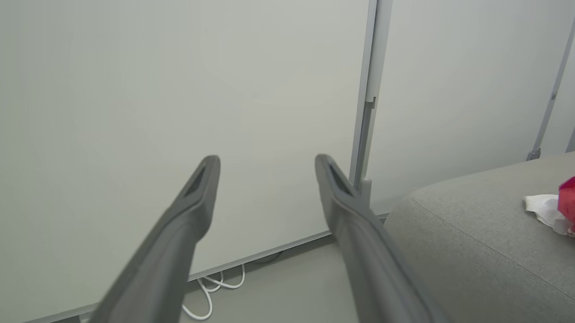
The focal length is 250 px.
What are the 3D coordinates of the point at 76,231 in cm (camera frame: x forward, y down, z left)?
(49.4, 14.5, 43.2)

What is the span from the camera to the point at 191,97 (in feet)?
1.658

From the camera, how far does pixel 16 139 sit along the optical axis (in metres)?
0.394

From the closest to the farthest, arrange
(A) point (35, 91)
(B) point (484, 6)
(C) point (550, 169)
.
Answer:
(A) point (35, 91), (C) point (550, 169), (B) point (484, 6)

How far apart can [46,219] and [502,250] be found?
0.802 metres

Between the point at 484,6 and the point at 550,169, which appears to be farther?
the point at 484,6

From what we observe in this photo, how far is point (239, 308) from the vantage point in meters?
0.671

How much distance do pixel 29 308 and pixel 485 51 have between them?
149.7cm

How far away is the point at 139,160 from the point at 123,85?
0.153m

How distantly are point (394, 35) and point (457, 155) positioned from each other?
0.620 m

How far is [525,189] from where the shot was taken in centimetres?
51.7

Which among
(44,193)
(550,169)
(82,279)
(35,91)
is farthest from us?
(550,169)

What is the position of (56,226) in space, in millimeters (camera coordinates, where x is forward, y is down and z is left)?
(473, 131, 459)

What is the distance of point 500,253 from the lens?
39.6cm

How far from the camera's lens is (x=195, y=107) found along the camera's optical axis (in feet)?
1.695

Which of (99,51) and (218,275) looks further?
(218,275)

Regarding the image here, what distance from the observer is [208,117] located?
0.536m

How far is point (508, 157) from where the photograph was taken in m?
1.252

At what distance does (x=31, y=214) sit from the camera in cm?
44.5

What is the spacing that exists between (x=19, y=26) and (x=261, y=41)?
0.416 meters

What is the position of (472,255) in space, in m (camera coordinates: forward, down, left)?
(0.421, 0.151, -0.298)

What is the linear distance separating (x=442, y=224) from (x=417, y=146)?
49.1 centimetres

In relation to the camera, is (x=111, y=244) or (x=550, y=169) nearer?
(x=111, y=244)
